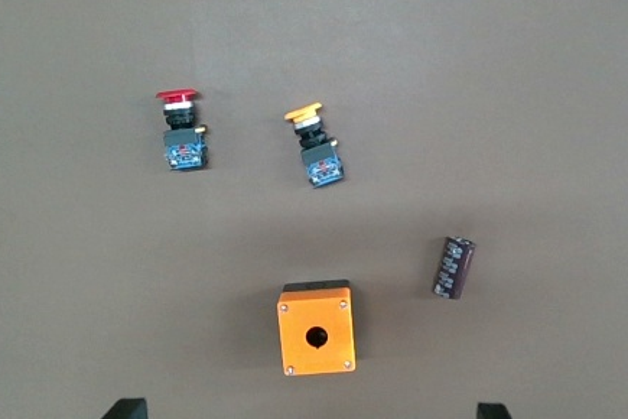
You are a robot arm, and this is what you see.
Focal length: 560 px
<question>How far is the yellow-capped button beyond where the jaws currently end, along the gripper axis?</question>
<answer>409mm</answer>
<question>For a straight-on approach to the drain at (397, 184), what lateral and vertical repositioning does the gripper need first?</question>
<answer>No drain visible</answer>
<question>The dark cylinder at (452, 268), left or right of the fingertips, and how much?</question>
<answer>117mm right</answer>
